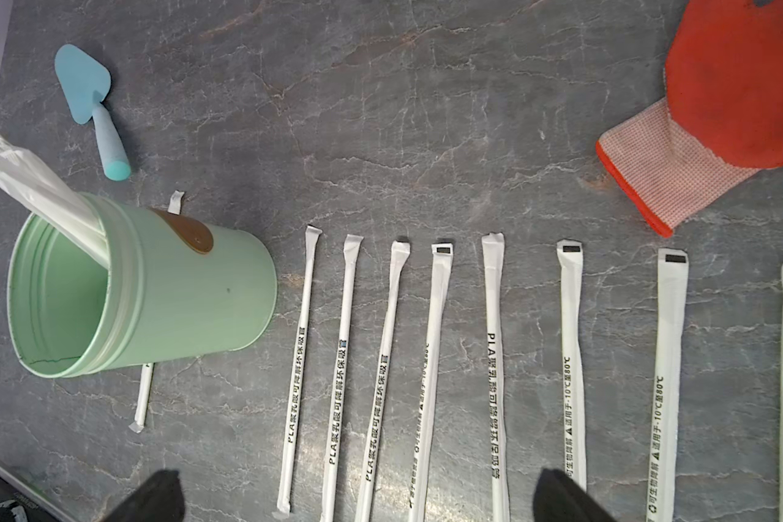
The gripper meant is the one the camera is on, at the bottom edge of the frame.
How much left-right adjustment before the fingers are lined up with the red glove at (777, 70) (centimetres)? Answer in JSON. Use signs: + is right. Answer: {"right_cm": 23.0}
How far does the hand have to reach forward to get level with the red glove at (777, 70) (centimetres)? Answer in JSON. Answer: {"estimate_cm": 18.5}
